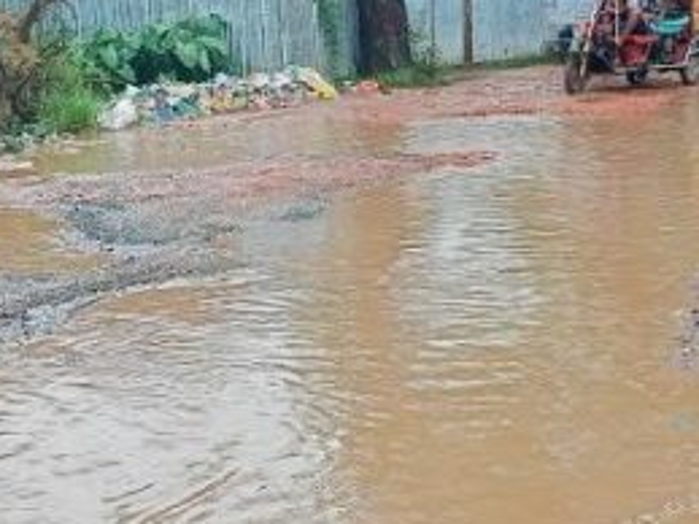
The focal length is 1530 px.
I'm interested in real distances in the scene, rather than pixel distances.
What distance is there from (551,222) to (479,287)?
204 cm

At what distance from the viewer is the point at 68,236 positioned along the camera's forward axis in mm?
9629

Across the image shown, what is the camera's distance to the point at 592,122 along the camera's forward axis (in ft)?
51.1

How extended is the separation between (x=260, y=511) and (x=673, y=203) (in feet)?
20.5

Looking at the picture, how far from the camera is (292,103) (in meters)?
18.7

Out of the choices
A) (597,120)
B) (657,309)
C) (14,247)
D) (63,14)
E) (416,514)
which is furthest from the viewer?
(63,14)

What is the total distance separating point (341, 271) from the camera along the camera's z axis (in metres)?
8.42

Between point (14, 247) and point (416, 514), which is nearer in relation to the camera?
point (416, 514)

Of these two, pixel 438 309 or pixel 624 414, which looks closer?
pixel 624 414

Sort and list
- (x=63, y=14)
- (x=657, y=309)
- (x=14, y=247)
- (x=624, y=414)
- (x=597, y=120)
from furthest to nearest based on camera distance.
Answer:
(x=63, y=14), (x=597, y=120), (x=14, y=247), (x=657, y=309), (x=624, y=414)

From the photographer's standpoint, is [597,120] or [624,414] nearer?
[624,414]

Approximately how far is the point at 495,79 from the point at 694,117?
20.0 ft

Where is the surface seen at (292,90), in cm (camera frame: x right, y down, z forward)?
(-72, -217, 1933)

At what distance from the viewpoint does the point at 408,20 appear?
22.6 metres

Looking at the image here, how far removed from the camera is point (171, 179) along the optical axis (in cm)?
1193

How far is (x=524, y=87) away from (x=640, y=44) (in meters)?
1.87

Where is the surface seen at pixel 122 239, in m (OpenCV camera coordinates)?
(-1.39, -0.14, 9.42)

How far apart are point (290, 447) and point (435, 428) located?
0.54 m

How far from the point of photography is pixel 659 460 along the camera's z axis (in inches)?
200

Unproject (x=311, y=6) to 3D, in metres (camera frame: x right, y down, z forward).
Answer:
(-0.53, -3.57, 21.32)

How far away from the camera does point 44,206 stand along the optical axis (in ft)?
35.7

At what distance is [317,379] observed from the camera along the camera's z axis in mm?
6286

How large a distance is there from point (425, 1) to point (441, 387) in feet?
57.5
